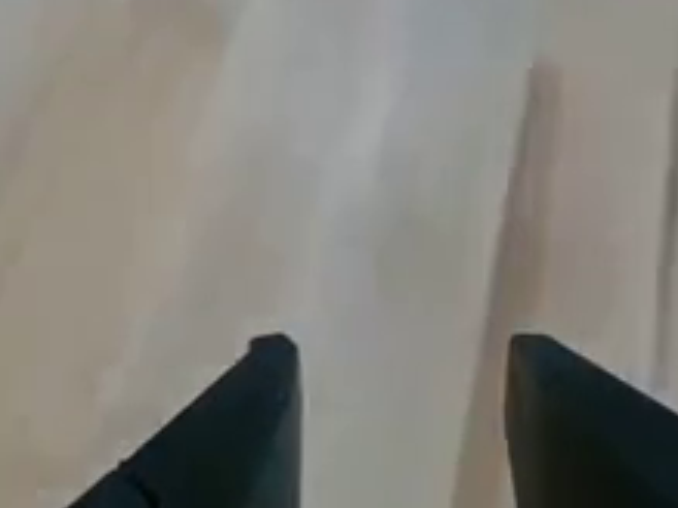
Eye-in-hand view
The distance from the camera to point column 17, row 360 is 239 mm.
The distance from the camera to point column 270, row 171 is 272 mm.
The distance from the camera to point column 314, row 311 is 253 mm.
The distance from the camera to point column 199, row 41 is 292 mm.
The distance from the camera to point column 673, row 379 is 252 mm.
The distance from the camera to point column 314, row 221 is 265 mm.
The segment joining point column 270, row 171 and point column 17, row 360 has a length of 82 mm.
